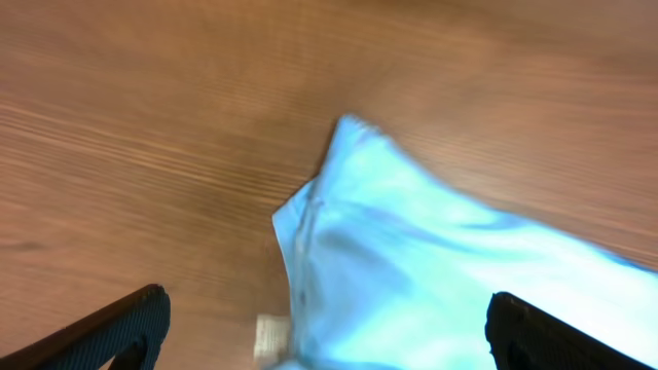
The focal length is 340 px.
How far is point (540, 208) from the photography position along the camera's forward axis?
24.1 centimetres

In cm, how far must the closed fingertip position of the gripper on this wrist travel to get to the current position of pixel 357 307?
15.7

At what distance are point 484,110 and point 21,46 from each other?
0.37 meters

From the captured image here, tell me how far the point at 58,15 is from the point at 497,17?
1.135 feet

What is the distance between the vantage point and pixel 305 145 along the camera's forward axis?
251mm

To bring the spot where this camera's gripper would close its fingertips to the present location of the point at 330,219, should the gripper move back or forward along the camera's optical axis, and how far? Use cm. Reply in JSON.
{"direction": "forward", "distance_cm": 15.0}

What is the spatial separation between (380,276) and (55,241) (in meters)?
0.25

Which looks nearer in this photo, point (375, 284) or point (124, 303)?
point (124, 303)

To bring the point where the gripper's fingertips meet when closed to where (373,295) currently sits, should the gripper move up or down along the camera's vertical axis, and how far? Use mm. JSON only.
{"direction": "down", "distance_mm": 46}

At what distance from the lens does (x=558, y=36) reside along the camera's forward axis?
0.808ft

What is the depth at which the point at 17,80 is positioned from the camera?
0.27 metres

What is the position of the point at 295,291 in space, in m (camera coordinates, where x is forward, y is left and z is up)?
(0.245, 0.025, -0.077)

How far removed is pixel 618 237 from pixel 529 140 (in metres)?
0.09

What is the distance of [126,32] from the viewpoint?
264 mm

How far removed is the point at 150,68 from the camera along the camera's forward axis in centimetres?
26.1

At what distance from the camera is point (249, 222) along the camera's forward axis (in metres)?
0.25

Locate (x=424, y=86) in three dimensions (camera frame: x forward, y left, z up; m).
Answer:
(0.250, -0.070, 0.074)

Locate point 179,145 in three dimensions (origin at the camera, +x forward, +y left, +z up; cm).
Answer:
(25.6, 11.6, 3.1)

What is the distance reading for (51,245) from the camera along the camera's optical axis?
256 mm

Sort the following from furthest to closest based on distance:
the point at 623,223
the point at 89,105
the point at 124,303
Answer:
the point at 89,105 → the point at 623,223 → the point at 124,303

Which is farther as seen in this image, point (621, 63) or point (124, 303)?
point (621, 63)

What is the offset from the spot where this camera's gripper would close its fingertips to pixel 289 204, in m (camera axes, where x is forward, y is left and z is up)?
(0.153, 0.029, 0.020)

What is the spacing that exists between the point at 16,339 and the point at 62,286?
0.171 ft

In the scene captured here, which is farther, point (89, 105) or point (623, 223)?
point (89, 105)

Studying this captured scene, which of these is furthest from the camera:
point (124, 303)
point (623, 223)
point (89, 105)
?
point (89, 105)

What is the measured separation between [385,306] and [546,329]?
179mm

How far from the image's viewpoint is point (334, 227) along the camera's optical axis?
245 mm
